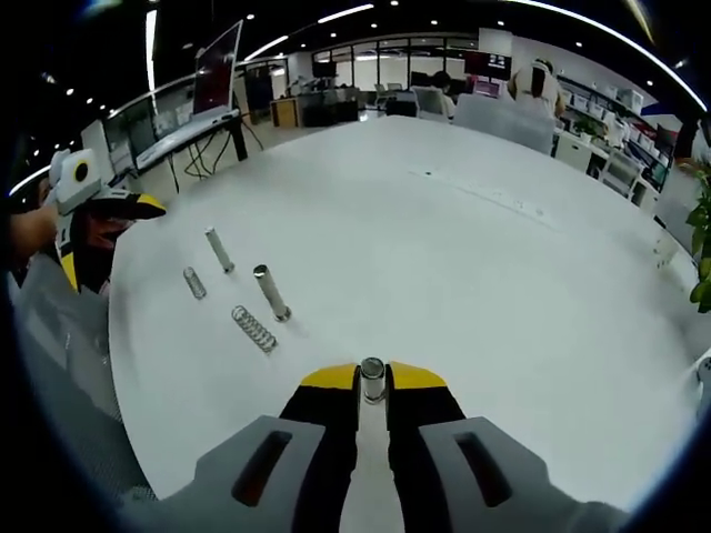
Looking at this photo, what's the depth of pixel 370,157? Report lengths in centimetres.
50.4cm.
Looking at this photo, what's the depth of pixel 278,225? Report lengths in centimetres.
30.9cm.
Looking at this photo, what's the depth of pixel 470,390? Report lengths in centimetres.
14.6cm.
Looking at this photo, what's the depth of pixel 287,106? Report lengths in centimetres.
397.7cm.
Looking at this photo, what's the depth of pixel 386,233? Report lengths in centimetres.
28.7cm.
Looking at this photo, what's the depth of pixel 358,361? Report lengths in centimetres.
17.0cm.
